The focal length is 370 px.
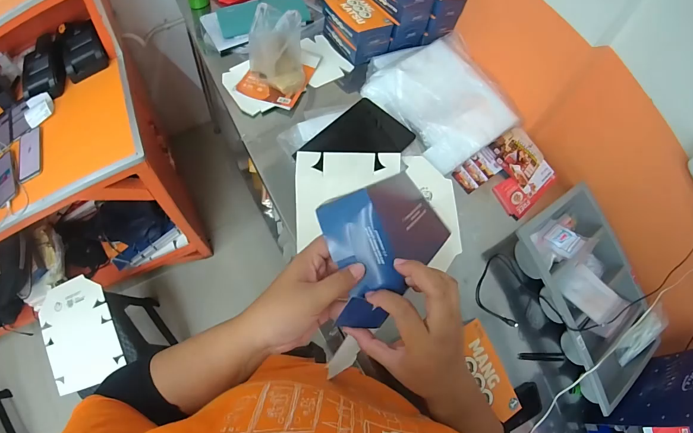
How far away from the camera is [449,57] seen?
2.902 feet

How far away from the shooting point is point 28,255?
0.95 m

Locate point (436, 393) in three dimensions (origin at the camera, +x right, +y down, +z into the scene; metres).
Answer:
(0.093, 0.174, 0.324)

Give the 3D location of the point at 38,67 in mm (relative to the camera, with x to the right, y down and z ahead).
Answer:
(-852, -419, 683)

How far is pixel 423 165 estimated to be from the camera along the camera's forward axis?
0.80m

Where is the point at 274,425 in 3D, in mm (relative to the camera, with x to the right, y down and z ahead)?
(-52, 166, 249)

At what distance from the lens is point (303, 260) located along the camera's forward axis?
35.1 cm

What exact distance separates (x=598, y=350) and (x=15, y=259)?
67.26 inches

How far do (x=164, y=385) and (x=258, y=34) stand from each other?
0.71 m

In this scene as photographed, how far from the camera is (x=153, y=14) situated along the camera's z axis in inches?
42.14

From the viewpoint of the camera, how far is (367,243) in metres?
0.35

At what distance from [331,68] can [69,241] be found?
4.127 ft

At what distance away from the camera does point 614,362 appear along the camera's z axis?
0.69 meters

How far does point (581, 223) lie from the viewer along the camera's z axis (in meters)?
0.77

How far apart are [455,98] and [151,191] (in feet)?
2.71

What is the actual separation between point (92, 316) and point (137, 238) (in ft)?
1.33

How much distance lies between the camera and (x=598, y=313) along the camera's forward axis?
0.64 metres
